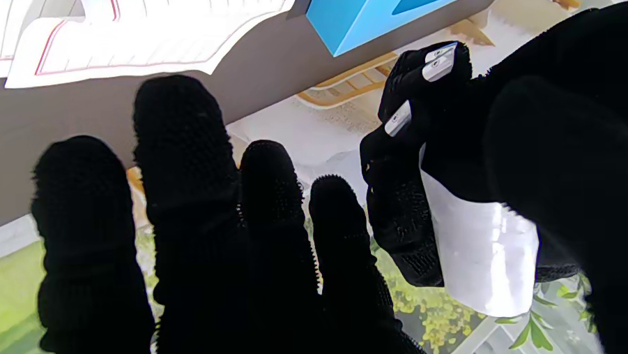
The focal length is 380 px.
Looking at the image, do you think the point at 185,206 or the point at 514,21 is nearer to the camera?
the point at 185,206

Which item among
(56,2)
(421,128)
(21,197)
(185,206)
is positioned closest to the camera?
(185,206)

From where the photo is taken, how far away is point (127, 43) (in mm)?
270

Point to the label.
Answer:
[479, 255]

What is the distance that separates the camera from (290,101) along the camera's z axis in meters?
0.62

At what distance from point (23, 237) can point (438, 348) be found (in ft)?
1.70

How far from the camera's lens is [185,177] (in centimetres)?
7.4

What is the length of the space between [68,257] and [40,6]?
19.2cm

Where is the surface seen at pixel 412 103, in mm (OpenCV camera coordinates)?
(44, -33, 178)

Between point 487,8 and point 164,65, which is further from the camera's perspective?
point 487,8

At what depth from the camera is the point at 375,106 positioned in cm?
66.8

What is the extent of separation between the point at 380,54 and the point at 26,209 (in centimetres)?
62.3

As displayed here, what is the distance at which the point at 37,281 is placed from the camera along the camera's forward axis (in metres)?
0.40

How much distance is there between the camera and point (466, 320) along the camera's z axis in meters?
0.52

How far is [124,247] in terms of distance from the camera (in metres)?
0.08

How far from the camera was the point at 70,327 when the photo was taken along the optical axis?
0.08 m

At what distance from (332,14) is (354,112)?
281mm

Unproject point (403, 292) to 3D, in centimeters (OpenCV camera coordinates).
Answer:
(11.4, 14.9, 50.9)
